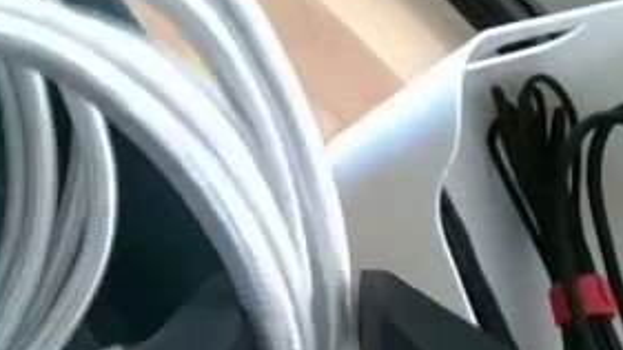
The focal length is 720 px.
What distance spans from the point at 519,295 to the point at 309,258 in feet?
0.66

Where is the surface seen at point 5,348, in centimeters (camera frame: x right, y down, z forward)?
(-6.3, 3.6, 14.4)

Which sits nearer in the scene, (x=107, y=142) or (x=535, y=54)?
(x=107, y=142)

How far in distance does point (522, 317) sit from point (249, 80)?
8.16 inches

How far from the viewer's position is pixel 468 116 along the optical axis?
0.30m

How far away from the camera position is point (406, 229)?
213mm

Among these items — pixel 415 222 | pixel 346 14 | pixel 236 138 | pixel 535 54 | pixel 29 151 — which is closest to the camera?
pixel 236 138

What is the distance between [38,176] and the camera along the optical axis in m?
0.14

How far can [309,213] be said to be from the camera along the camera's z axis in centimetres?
11.5

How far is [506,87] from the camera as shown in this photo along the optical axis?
0.971ft

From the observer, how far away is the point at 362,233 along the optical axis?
229 millimetres

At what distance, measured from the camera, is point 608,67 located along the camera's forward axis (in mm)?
269

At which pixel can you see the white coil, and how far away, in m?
(287, 313), 0.101 m

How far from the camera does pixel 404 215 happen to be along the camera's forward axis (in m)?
0.21

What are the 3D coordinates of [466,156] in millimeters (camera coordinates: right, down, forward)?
(61, -7, 293)

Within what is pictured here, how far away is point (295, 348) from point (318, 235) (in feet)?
0.06

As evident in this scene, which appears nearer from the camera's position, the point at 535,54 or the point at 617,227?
the point at 535,54

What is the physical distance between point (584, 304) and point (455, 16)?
5.39 inches
